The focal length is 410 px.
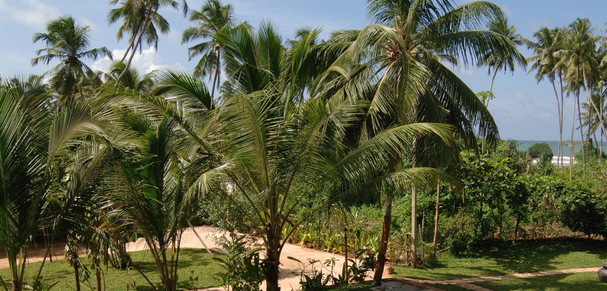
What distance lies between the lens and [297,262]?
10.6 m

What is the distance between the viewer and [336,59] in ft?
27.6

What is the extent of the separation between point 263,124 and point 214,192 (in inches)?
54.4

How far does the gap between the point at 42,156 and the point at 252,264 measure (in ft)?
11.5

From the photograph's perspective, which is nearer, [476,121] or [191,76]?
[191,76]

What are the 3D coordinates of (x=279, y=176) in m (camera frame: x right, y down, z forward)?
(-0.35, 0.44, 5.96)

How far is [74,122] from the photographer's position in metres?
4.79

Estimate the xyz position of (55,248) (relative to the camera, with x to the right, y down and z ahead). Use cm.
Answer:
(-768, 317, 1279)

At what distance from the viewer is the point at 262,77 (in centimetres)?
775

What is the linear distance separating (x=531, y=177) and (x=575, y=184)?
3.57 ft

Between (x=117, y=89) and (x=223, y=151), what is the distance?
1.80 metres

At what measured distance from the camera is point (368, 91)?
7.77 metres

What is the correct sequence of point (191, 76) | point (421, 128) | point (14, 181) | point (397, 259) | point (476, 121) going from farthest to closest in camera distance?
point (397, 259) > point (476, 121) > point (191, 76) > point (421, 128) > point (14, 181)

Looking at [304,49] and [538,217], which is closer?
[304,49]

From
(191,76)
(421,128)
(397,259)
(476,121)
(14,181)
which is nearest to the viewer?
(14,181)

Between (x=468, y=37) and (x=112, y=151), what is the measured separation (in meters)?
6.45

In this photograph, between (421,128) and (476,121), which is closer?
(421,128)

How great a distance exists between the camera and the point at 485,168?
10.8m

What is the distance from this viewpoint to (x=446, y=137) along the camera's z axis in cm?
574

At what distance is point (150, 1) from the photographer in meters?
20.8

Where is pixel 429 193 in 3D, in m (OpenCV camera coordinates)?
(3.52, 1.34, 11.50)

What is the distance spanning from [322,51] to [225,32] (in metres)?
1.97

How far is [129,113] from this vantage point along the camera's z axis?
5.63 m
